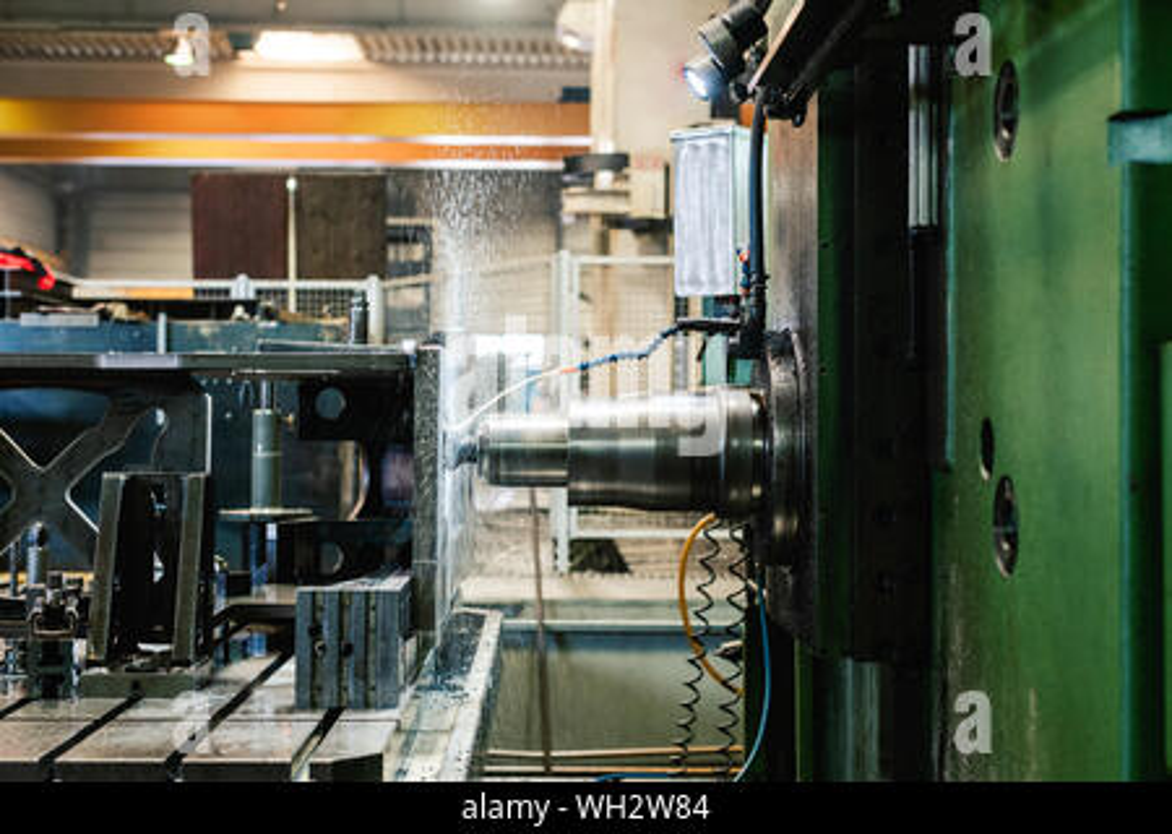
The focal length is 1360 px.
In terms of distance to the camera, between the spot at pixel x=829, y=517 and the spot at pixel x=1053, y=308 the larger belongs to the spot at pixel x=829, y=517.
Of the electrical junction box and the screw hole at x=1006, y=110, the one sitting further away is the electrical junction box.
From where the picture was taken, the spot at pixel x=897, y=415 is about 2.02 metres away.
The z-distance from the camera to the spot at pixel x=136, y=491 is 2.40 metres.
The straight-line distance between the screw hole at x=1006, y=110 and the electrical junction box at x=712, y=207 is 0.88 metres.
